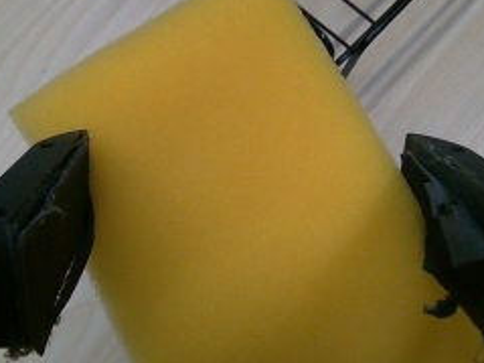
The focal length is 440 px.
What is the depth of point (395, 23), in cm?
24.2
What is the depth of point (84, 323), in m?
0.208
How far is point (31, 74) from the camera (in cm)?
24.5
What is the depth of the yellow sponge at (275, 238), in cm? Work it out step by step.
Real span: about 6.8 cm
Edges: (122, 335), (393, 164)
Span in the image = sqrt((393 - 122)^2 + (335 - 164)^2) = 320 px
Distance = focal length * real span / span in the image = 440 * 6.8 / 320 = 9.3 cm
